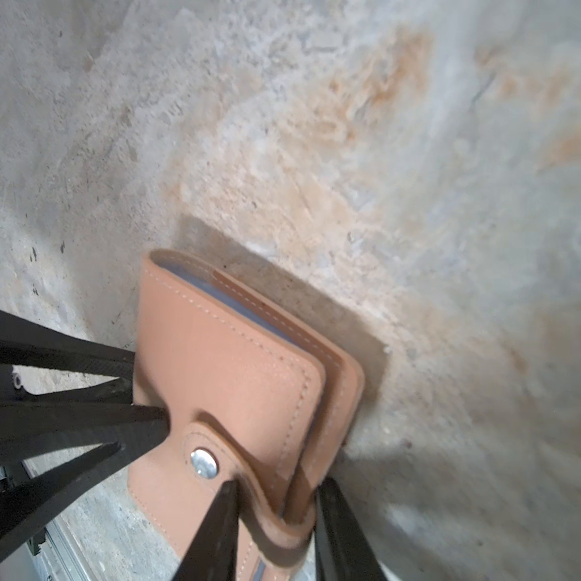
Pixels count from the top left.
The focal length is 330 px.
Query: Check whether the metal snap lies right of the TCP.
(A) No
(B) Yes
Result: A
Query: By how much should the gripper move forward to bring its tips level with the metal snap? A rough figure will do.
Result: 1 cm
Query: Are my fingertips within 8.8 cm of the holder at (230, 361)?
(A) No
(B) Yes
Result: B
